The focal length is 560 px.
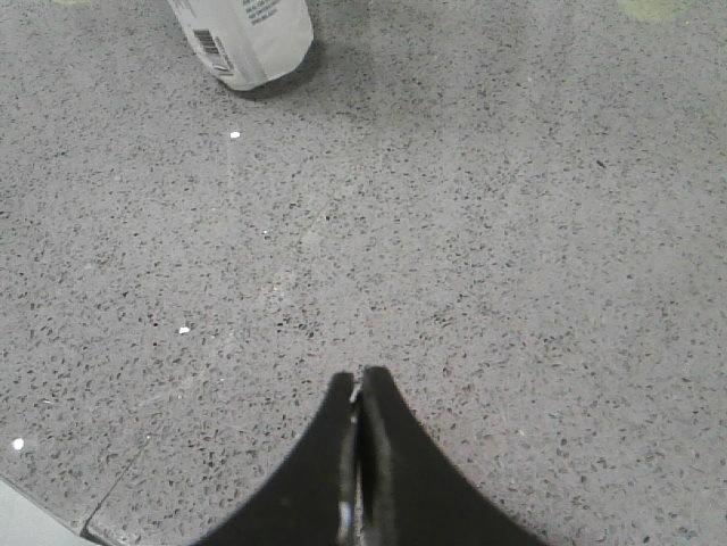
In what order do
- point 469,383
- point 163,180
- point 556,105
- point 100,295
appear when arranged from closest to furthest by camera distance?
point 469,383 → point 100,295 → point 163,180 → point 556,105

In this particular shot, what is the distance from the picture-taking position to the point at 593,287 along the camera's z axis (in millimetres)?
264

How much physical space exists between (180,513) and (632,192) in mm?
263

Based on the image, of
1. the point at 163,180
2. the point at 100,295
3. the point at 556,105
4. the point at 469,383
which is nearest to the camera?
the point at 469,383

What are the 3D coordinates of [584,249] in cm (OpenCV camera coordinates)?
(11.1, -0.5, 27.7)

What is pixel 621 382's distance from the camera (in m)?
0.236

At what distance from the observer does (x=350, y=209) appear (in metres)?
0.300

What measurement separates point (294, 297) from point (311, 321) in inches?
0.63

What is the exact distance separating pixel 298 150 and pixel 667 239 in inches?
7.92

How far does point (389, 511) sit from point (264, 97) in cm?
32.5

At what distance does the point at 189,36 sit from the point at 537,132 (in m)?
0.208

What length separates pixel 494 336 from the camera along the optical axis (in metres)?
0.252

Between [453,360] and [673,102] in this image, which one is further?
[673,102]

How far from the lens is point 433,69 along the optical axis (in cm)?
36.6

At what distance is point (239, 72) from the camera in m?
0.325

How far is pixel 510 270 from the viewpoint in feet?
0.893

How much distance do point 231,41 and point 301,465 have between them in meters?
0.278

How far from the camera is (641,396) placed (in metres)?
0.232

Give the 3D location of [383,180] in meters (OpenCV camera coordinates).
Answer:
(0.013, -0.044, 0.311)

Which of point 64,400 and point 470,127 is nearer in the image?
point 64,400

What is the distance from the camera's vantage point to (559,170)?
30.8 centimetres

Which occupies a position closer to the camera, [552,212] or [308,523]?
[308,523]

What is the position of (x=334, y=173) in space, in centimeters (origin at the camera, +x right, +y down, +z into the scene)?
(-1.4, -4.9, 31.6)
